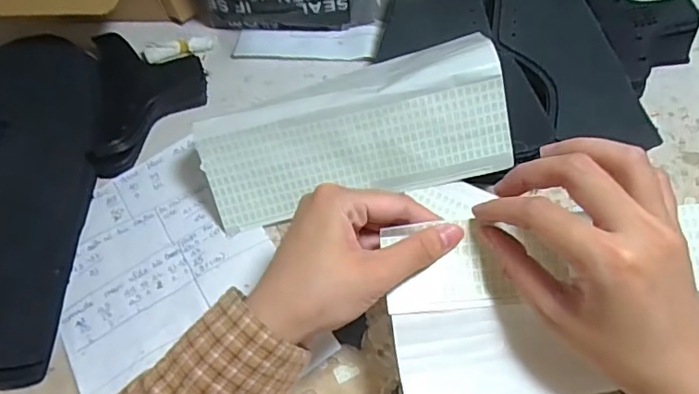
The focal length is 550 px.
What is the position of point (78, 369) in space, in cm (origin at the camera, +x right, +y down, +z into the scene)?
(-17.1, 10.9, 34.4)

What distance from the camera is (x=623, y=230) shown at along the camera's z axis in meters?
0.24

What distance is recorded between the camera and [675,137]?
1.346ft

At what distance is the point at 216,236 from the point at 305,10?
8.23 inches

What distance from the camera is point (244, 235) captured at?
0.38m

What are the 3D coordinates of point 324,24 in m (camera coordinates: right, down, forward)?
(-0.022, -0.152, 0.483)

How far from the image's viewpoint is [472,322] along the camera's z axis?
0.29 meters

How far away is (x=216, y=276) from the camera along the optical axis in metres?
0.37

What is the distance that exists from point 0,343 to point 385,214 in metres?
0.26

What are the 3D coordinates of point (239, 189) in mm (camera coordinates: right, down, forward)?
(-76, -5, 377)

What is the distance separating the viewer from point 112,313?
0.36 metres

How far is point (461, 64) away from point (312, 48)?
183 millimetres

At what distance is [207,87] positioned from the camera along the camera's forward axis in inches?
18.22

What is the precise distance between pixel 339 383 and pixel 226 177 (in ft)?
0.51

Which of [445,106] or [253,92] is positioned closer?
[445,106]

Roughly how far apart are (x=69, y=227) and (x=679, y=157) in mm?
448

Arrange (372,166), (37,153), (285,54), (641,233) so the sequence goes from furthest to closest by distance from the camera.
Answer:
1. (285,54)
2. (37,153)
3. (372,166)
4. (641,233)

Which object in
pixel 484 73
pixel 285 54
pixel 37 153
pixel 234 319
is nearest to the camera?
pixel 234 319

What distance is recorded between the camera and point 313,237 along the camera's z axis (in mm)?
269

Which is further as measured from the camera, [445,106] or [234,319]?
[445,106]

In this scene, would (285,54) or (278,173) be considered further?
(285,54)

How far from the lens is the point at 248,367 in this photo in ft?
0.84

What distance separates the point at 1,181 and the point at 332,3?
0.29 metres
